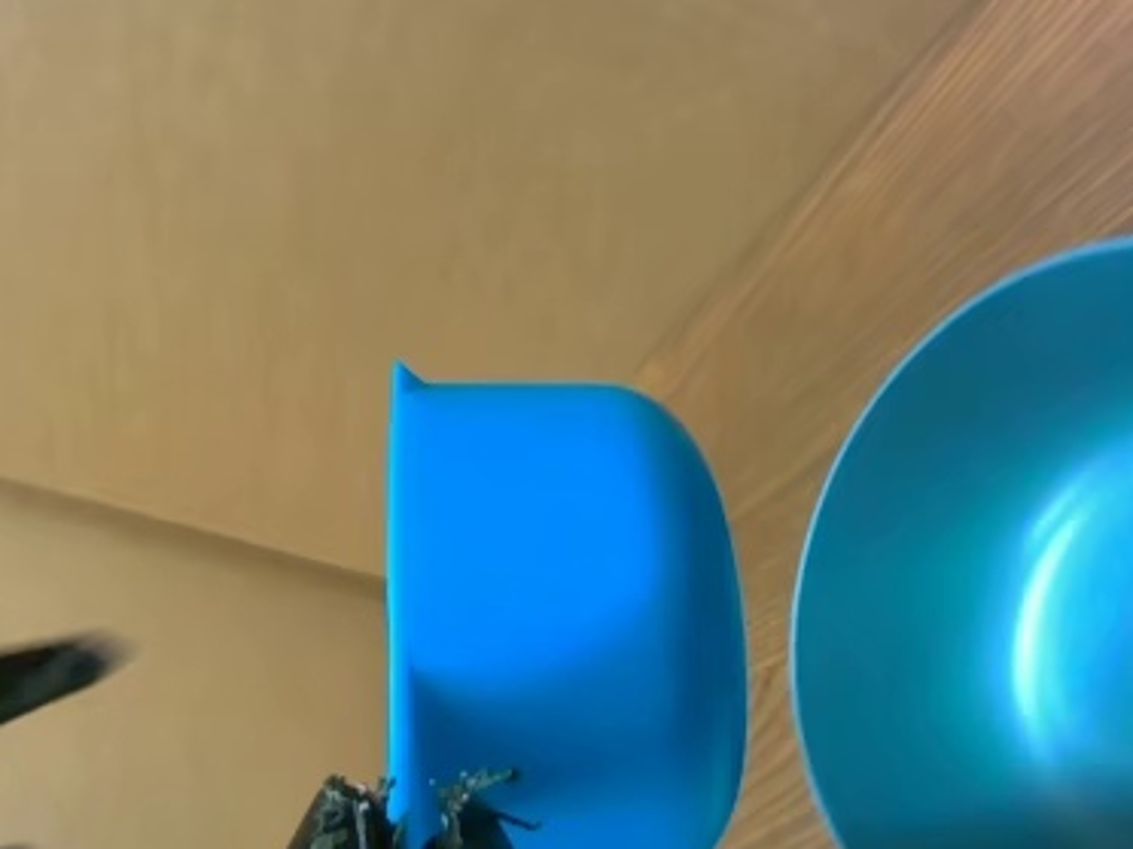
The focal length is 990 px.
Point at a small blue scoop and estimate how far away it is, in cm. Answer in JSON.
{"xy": [571, 667], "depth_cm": 11.8}
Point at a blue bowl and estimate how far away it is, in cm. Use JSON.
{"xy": [1104, 619], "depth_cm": 26.7}
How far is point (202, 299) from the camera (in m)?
0.64
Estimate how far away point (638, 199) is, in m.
0.55
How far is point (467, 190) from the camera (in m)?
0.55
